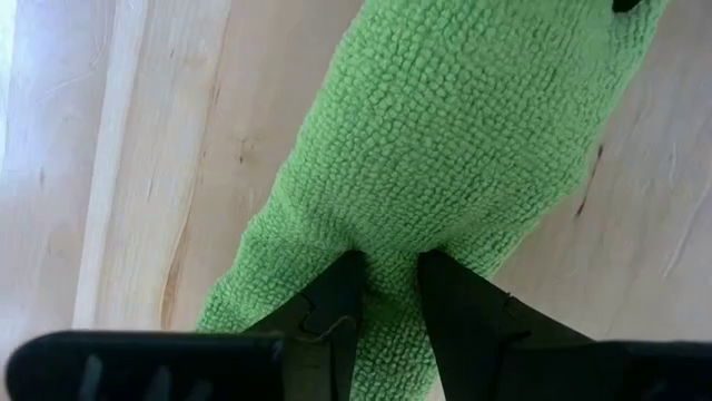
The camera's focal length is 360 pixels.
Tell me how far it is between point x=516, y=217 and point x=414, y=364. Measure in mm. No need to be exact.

49 mm.

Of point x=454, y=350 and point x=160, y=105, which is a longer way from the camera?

Point x=160, y=105.

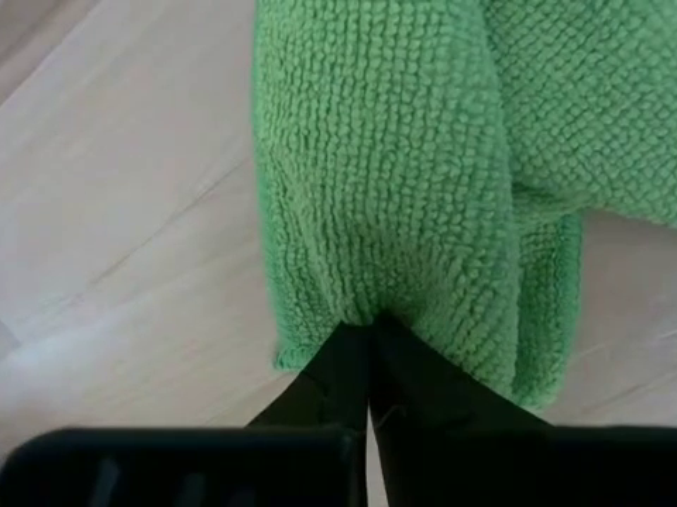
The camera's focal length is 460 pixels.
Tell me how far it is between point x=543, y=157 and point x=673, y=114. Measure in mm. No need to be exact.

23 mm.

